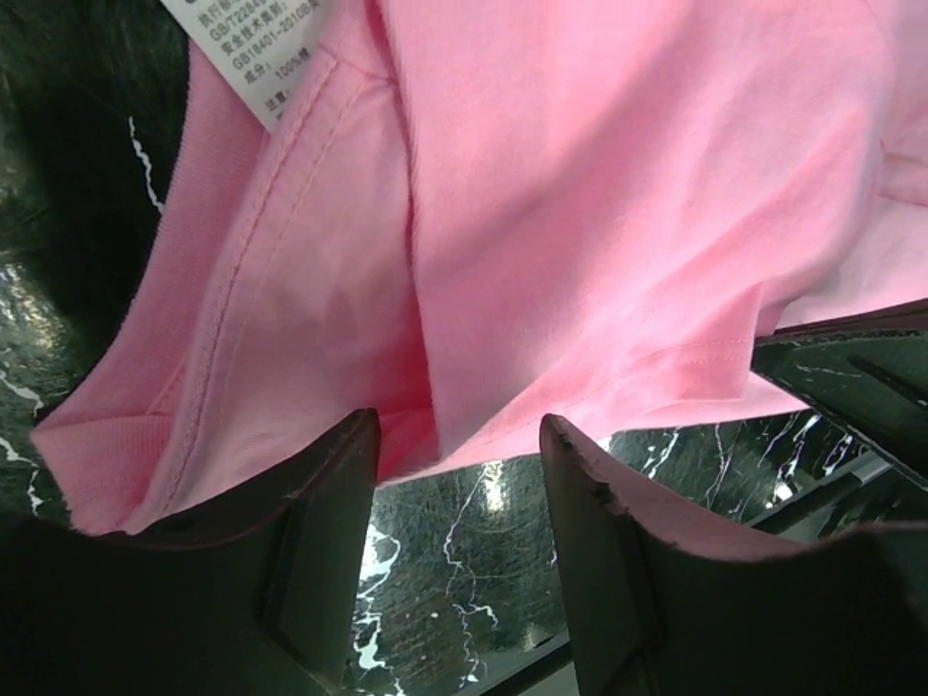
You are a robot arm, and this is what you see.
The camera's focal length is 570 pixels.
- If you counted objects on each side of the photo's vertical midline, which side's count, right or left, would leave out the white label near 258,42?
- Right.
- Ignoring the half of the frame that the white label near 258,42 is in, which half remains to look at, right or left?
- Right.
